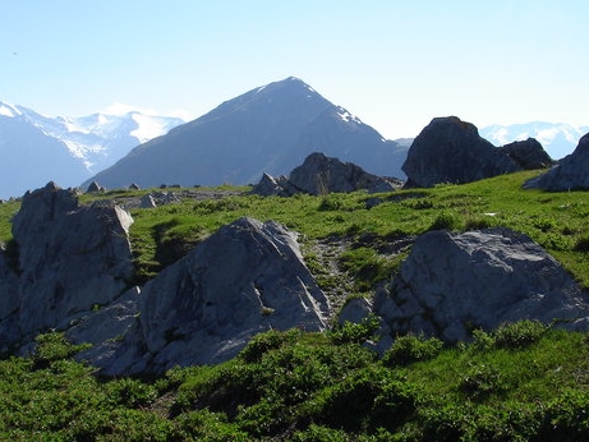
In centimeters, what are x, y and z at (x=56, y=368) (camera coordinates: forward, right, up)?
(2527, -1010, -625)

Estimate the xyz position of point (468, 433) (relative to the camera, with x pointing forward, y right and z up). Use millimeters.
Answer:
(12936, 3697, -4526)

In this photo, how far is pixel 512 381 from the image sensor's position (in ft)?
48.0

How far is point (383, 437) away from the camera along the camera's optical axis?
46.0ft

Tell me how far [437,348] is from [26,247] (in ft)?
97.2

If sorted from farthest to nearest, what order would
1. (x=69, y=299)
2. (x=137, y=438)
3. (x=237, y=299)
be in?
(x=69, y=299), (x=237, y=299), (x=137, y=438)

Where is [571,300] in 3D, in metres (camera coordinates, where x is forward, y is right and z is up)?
(17.58, 8.09, -2.32)

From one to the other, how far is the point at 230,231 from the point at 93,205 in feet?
44.7

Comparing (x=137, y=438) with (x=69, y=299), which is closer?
(x=137, y=438)

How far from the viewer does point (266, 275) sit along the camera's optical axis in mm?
24570

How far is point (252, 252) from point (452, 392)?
1233cm

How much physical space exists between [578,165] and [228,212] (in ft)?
71.1

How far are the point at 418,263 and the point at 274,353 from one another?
19.6 feet

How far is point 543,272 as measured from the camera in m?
18.9

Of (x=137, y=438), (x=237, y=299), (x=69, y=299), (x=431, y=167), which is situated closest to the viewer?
(x=137, y=438)

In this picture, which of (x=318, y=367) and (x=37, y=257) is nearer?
(x=318, y=367)

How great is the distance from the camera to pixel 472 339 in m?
17.6

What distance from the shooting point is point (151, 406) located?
64.8ft

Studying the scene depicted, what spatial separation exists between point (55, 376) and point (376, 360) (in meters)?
13.8

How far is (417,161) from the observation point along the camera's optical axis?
5474cm

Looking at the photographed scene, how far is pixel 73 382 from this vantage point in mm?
23105

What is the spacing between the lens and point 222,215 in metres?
37.6

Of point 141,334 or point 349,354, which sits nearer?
point 349,354
